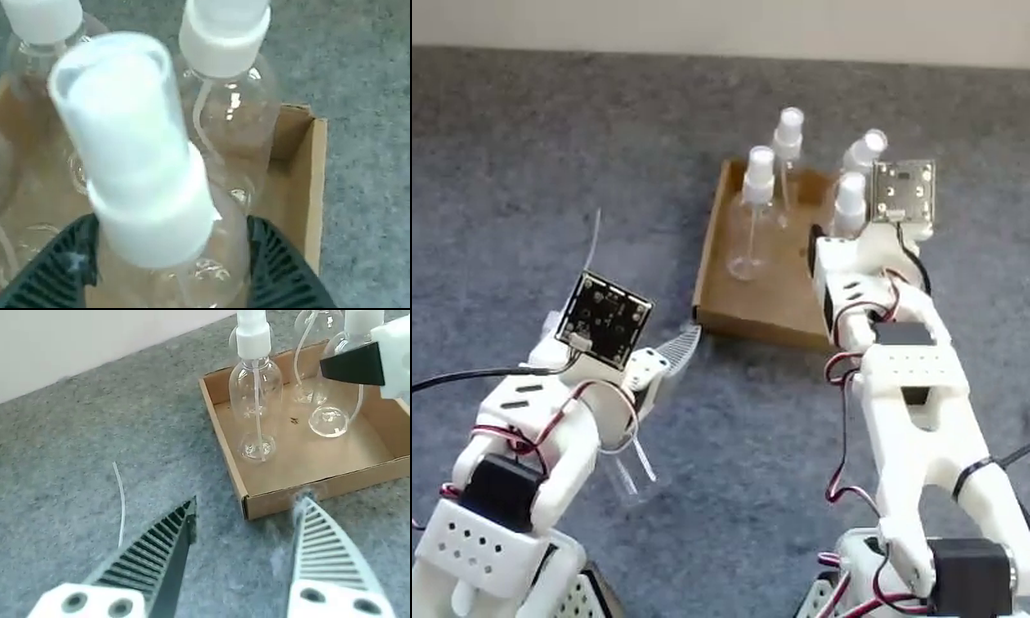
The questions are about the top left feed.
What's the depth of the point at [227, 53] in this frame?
106 mm

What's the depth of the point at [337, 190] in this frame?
221 mm

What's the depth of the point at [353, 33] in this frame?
277 mm

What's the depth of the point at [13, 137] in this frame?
216 mm

